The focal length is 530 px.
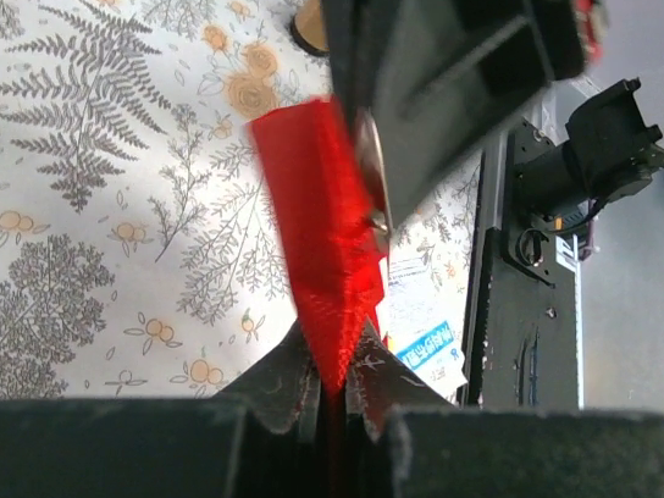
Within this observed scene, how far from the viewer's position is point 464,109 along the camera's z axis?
0.485 ft

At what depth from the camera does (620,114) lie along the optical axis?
1.456 feet

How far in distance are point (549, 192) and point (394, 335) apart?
25.3 cm

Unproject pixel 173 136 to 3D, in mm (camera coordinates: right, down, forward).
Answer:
(-108, -77, 359)

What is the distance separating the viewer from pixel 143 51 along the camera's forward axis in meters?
0.37

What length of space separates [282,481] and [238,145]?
13.92 inches

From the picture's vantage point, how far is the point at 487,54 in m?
0.15

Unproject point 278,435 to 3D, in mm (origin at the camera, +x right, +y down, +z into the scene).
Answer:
(-4, 15, 43)

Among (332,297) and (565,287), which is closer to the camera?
(332,297)

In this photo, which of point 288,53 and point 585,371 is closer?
point 288,53

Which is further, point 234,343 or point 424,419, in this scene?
point 234,343

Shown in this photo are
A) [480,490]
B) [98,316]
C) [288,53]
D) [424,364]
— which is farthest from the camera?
[288,53]

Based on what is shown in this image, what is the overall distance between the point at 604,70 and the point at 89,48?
27.94 inches

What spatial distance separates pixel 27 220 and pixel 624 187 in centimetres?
46.1

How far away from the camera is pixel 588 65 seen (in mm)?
150

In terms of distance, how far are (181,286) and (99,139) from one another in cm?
10.6

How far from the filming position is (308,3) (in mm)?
439

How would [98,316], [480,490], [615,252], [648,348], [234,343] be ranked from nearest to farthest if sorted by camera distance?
[480,490], [98,316], [234,343], [648,348], [615,252]

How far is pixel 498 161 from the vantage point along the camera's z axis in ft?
1.81

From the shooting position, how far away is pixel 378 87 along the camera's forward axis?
126 millimetres

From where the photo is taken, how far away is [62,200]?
30.4cm

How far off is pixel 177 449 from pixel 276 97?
0.41 metres

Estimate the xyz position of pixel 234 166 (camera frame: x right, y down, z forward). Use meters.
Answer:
(-0.069, -0.059, 0.377)
